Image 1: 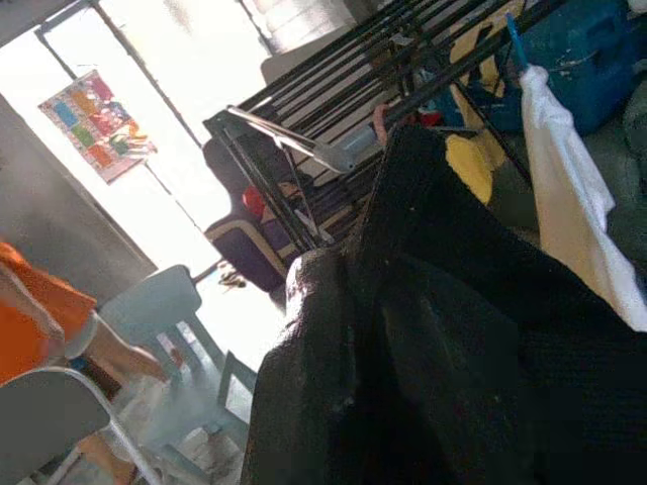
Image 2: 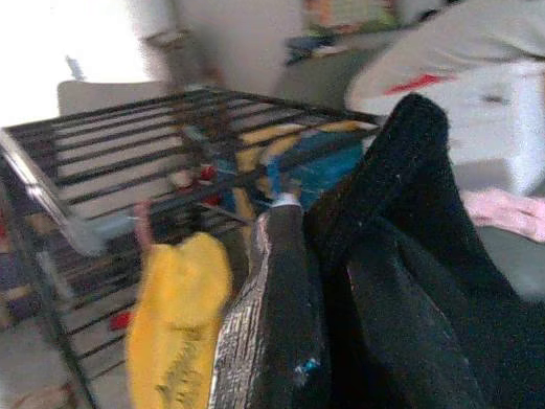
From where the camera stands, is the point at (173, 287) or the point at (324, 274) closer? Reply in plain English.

The point at (324, 274) is closer to the camera.

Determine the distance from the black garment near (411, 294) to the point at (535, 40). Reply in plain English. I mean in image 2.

Best guess: 116 centimeters.

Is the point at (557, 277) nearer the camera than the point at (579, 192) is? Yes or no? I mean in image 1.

Yes

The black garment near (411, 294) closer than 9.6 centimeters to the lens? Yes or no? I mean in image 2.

Yes

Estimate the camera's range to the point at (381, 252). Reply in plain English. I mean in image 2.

Approximately 7 centimeters.

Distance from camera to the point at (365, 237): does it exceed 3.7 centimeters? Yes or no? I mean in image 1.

Yes

